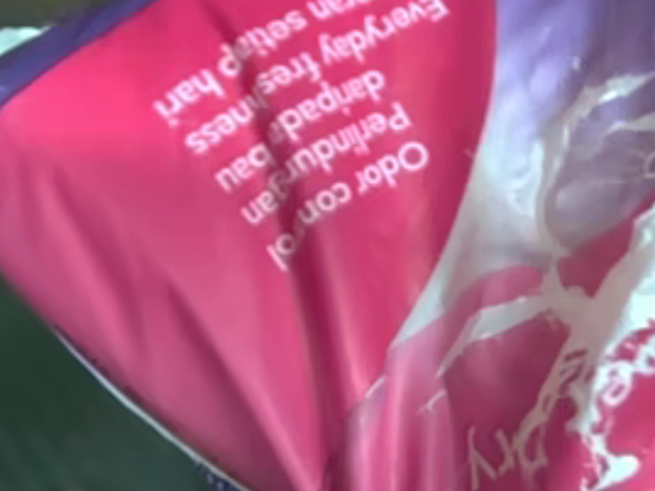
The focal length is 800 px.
The actual distance between point <526, 181> and point <443, 489> is close to 3 cm.
From point <565, 279> to point <47, 472> it is 38 cm.
From point <468, 453> to point <155, 255> it is 4 cm.
The camera is separated from point <331, 396> by 8 cm.
Comparing how far point <443, 489> and point <47, 472> are from the camera, the nearer is point <443, 489>.
Point <526, 181> is at a depth of 8 cm.
The depth of point <565, 279> is 8 cm.
